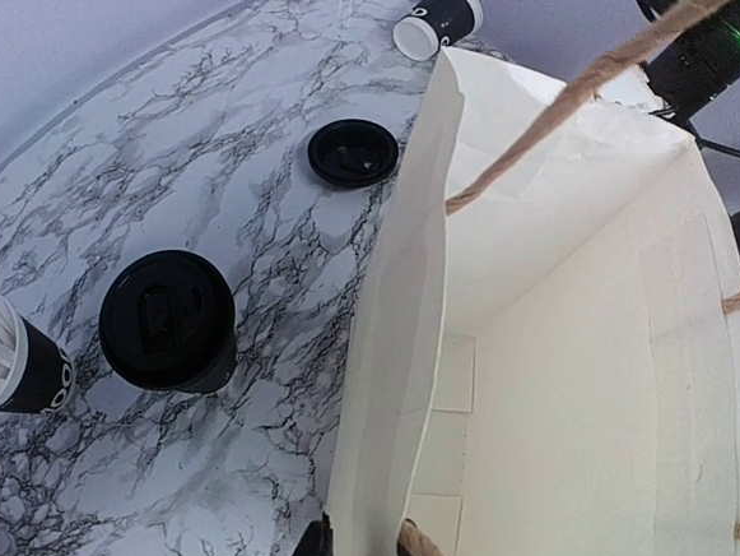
If the camera pans steadily, which direction, left or right, makes the takeout coffee near <166, 319> drop out of view soonest? right
If the left half of the photo were blacked out, could you still see the takeout coffee near <166, 319>? no
